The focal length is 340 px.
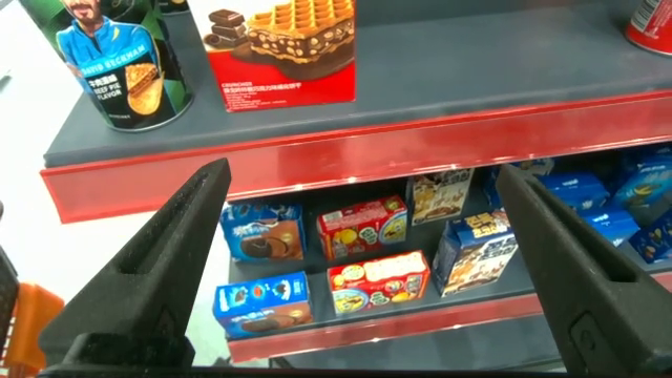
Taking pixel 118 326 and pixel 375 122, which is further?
pixel 375 122

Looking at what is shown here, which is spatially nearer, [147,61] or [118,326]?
[118,326]

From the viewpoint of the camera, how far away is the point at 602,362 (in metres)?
0.07

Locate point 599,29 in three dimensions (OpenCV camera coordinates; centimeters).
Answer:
(24.2, -15.1, 31.2)

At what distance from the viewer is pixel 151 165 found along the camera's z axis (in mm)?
231

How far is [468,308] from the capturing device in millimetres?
562

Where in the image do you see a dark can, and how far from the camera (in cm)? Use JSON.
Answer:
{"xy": [120, 58], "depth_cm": 20.5}

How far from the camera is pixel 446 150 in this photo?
0.25m

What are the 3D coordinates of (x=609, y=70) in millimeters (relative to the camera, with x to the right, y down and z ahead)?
(216, -97, 268)

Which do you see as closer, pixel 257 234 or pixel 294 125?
pixel 294 125

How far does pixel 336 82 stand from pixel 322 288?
1.344 feet

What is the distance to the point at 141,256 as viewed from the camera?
83mm

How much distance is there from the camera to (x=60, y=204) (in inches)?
9.14

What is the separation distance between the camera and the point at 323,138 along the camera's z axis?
0.769 ft

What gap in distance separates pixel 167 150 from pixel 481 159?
0.23 meters

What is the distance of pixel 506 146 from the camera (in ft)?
0.84

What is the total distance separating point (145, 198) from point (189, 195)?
164 millimetres

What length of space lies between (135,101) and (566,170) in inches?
25.56

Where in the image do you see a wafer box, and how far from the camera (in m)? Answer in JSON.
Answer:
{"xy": [284, 47], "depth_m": 0.215}
